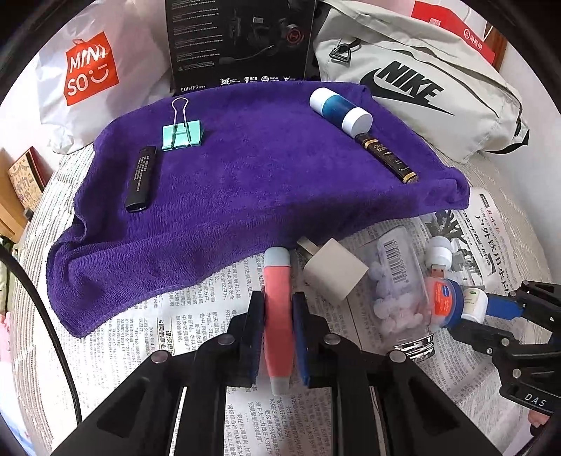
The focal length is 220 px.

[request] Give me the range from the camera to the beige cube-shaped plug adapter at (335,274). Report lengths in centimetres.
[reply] The beige cube-shaped plug adapter at (335,274) appears at a camera distance of 11.1 cm.
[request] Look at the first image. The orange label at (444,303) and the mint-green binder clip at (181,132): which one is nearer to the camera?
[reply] Measured from the camera, the closer of the orange label at (444,303) and the mint-green binder clip at (181,132) is the orange label.
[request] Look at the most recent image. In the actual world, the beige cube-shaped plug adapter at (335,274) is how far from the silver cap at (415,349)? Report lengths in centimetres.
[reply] The beige cube-shaped plug adapter at (335,274) and the silver cap at (415,349) are 6.4 cm apart.
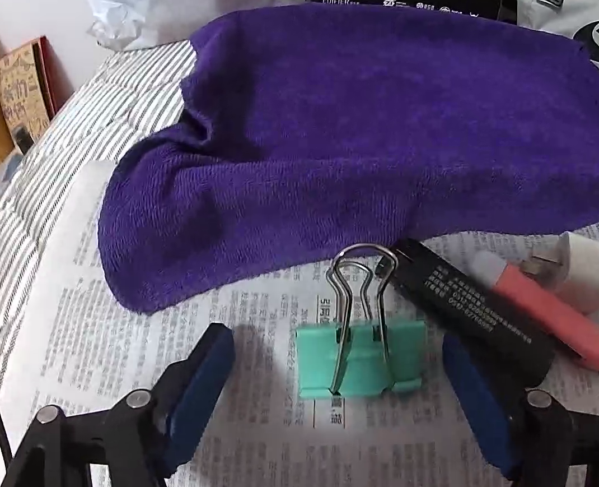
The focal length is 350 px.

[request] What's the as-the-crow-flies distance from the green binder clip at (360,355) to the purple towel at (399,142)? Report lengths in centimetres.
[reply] The segment joining the green binder clip at (360,355) and the purple towel at (399,142) has a length of 11.9 cm.
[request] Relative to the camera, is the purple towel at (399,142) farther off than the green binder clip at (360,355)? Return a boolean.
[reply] True
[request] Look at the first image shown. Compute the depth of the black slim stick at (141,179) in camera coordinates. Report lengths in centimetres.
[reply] The distance from the camera to the black slim stick at (141,179) is 15.2 cm.
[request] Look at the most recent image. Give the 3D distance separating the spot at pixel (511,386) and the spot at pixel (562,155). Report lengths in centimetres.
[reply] distance from the spot at pixel (511,386) to the spot at pixel (562,155) is roughly 17.8 cm
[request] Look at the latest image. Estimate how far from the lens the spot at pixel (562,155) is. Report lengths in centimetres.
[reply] From the lens, the spot at pixel (562,155) is about 16.7 cm away.
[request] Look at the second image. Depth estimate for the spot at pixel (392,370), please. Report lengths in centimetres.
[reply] The spot at pixel (392,370) is at a depth of 10.3 cm.
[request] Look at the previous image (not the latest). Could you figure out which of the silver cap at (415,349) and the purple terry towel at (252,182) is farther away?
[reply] Seen from the camera, of the silver cap at (415,349) and the purple terry towel at (252,182) the further one is the purple terry towel.
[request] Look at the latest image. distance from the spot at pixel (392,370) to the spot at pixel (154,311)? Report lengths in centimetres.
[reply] A straight line from the spot at pixel (392,370) to the spot at pixel (154,311) would be 9.4 cm long.
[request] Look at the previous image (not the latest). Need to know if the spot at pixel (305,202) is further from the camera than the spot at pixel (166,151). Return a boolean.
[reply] False
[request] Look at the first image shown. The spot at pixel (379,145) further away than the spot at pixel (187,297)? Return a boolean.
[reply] True
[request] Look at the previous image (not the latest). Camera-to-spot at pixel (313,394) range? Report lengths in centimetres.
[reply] The depth of the spot at pixel (313,394) is 10.0 cm.
